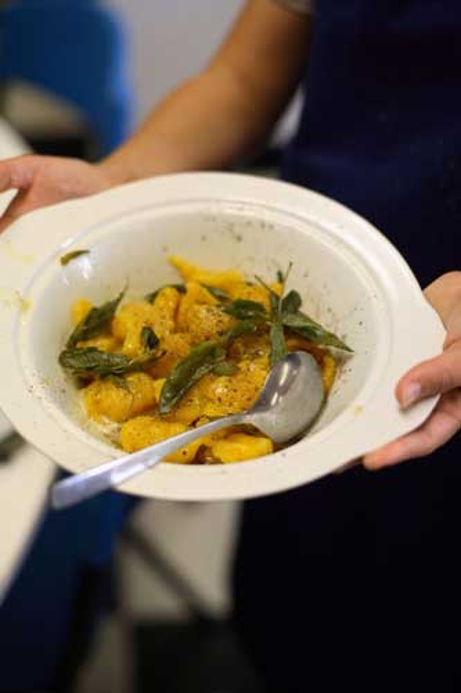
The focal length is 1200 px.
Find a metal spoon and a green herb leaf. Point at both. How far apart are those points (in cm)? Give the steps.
Metal spoon: at (267, 416), depth ≈ 77.1 cm
Green herb leaf: at (103, 362), depth ≈ 80.8 cm
Difference in the image plane ≈ 11.5 cm
Depth difference = 80.8 - 77.1 = 3.7 cm
Straight-line distance = sqrt(difference in the image plane^2 + depth difference^2) = sqrt(11.5^2 + 3.7^2) = 12.1 cm
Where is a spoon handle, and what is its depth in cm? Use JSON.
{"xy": [129, 465], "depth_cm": 71.2}
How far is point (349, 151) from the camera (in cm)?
99.8
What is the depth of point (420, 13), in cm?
93.3
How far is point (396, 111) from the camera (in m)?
0.963
